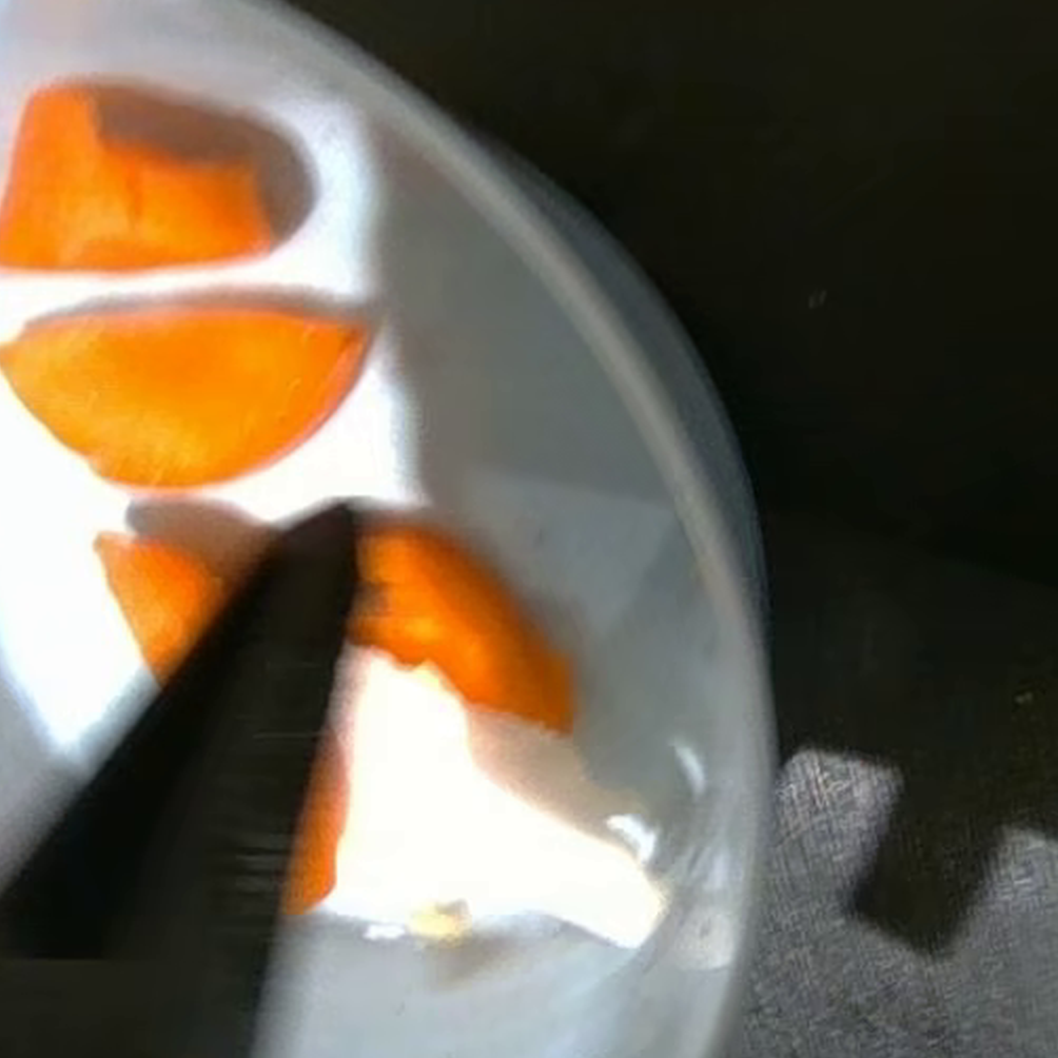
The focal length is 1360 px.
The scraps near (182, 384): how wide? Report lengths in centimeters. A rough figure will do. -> ~2 cm
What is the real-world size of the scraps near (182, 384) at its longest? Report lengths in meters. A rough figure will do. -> ~0.03 m
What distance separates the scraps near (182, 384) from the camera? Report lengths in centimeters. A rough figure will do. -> ~13 cm
